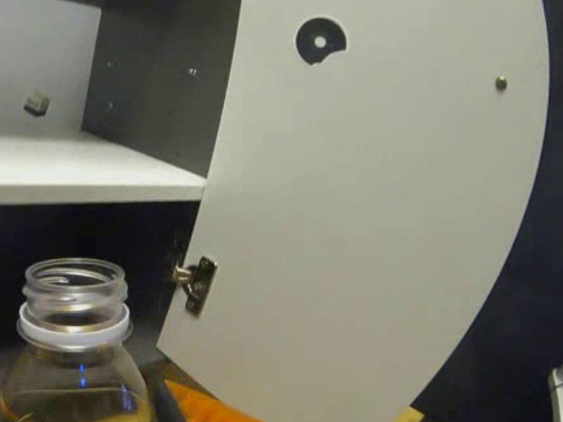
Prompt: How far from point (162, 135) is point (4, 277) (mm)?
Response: 251 mm.

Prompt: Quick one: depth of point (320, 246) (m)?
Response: 0.288 m.

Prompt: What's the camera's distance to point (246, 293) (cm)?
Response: 31.7 cm.

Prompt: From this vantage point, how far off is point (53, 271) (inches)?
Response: 4.2 in.

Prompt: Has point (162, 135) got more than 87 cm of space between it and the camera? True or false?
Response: False.

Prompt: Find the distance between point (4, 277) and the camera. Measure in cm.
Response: 36.9 cm.

